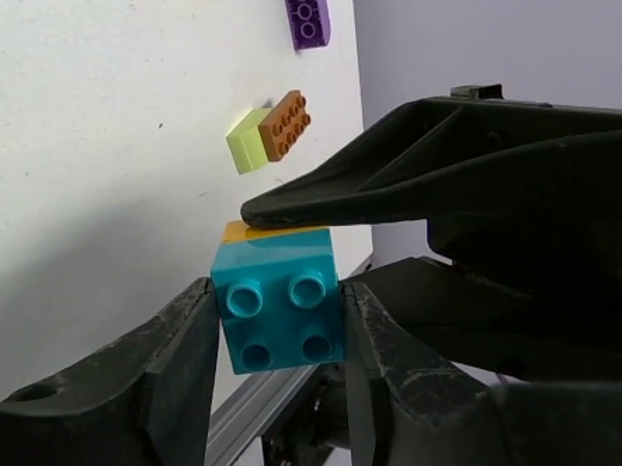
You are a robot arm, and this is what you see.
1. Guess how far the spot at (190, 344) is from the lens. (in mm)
Maybe 107 millimetres.
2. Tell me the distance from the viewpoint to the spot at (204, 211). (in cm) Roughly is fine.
The camera is 38 centimetres from the spot at (204, 211).
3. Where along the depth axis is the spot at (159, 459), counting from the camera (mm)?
Close to 85 millimetres.
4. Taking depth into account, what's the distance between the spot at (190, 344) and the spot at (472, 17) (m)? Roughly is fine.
The distance is about 0.65 metres.
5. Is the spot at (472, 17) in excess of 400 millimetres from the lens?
yep
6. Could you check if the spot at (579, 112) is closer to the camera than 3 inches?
nope
